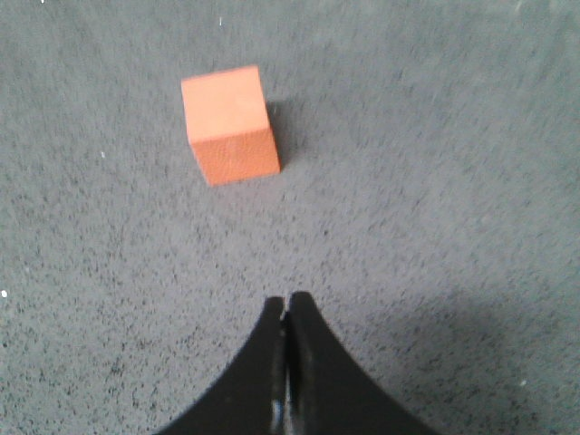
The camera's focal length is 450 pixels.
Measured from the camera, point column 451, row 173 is 346 millimeters away.
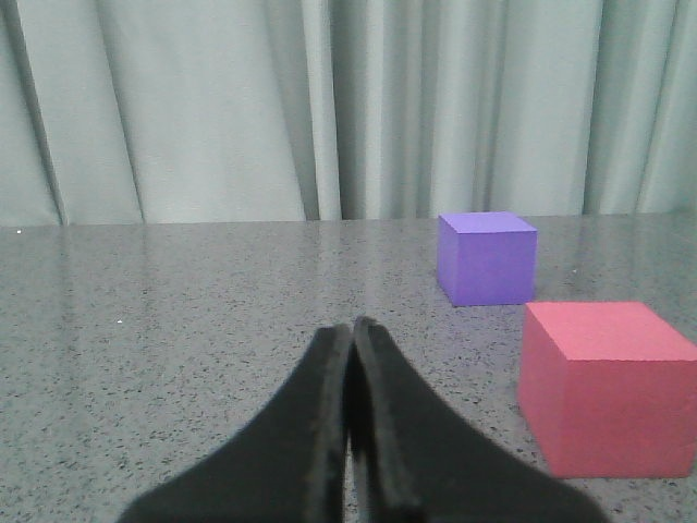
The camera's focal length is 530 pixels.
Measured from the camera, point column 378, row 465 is 71 millimeters away.
